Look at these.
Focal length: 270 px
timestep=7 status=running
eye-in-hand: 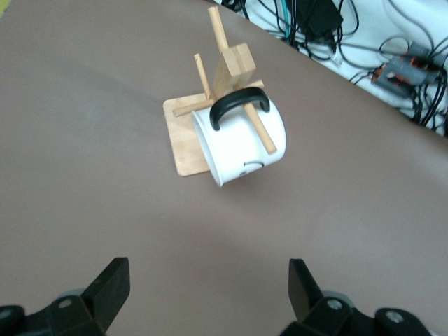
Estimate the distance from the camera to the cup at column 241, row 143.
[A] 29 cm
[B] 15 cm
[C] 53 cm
A

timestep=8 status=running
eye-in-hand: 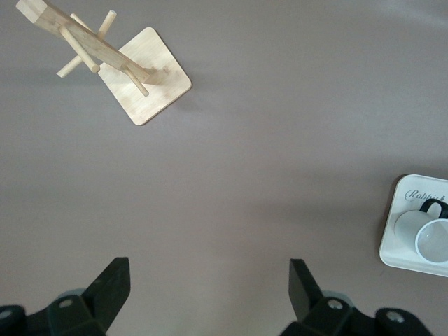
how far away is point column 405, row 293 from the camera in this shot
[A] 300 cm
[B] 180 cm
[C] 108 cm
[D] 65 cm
D

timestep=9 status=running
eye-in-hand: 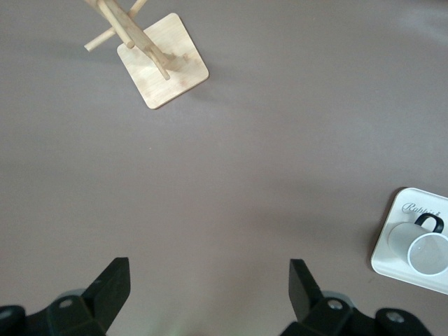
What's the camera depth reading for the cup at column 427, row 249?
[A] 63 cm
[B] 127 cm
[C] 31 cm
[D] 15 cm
A

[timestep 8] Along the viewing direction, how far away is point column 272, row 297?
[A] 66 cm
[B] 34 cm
A

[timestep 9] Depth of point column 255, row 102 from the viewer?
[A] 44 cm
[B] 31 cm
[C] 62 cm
C

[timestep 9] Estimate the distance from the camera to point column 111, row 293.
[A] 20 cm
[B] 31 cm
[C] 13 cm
C

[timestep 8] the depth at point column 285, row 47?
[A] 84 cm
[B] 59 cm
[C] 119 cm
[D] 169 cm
B

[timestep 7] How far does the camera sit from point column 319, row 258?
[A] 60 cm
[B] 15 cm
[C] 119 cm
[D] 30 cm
A

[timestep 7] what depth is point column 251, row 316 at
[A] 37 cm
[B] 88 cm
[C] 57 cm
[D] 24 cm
C

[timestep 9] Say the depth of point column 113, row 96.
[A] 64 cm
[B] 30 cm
A

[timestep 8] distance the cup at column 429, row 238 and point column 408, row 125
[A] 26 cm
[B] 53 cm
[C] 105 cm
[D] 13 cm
A

